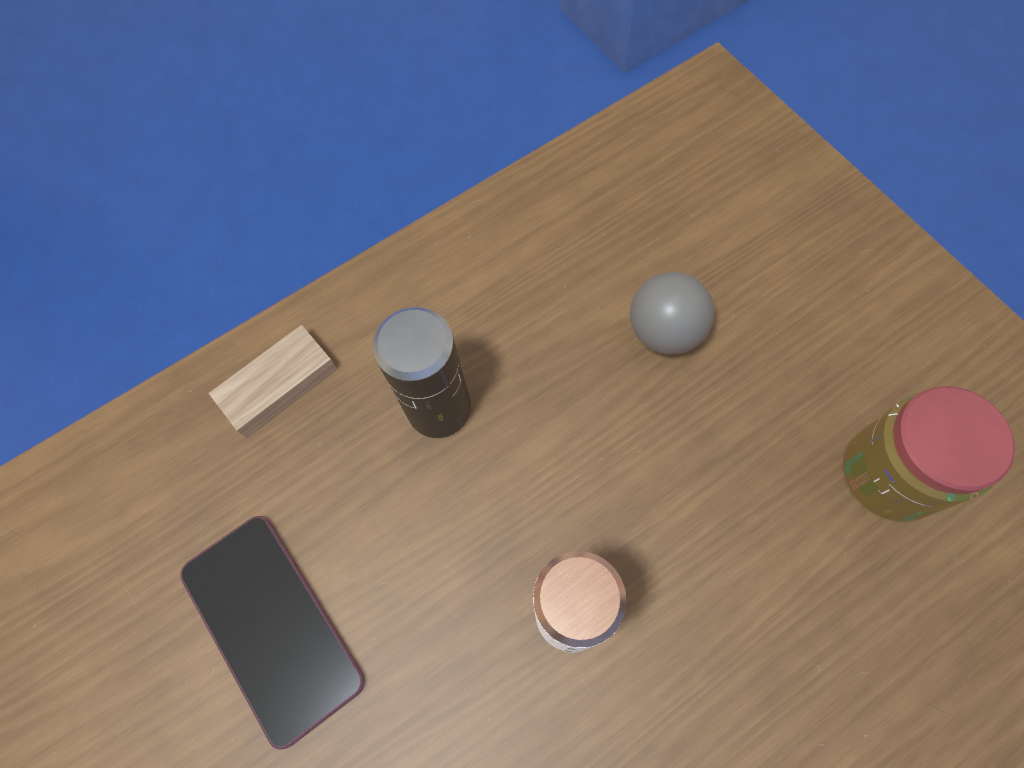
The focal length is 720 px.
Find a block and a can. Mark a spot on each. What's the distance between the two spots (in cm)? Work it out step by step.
Block: at (273, 382), depth ≈ 58.4 cm
Can: at (423, 370), depth ≈ 46.1 cm
Gap across the image ≈ 13.8 cm
Depth gap = 58.4 - 46.1 = 12.3 cm
Straight-line distance = √(gap across the image² + depth gap²) = √(13.8² + 12.3²) = 18.5 cm
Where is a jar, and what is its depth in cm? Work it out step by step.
Location: (929, 454)
Edges: (905, 398), (949, 507)
Size in pixels = √((949 - 905)² + (507 - 398)²) = 118 px
True size ≈ 7.6 cm
Depth = focal length × true size / size in pixels = 720 × 7.6 / 118 = 46.4 cm
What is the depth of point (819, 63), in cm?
147.9
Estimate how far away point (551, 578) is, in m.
0.409
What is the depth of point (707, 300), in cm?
55.6
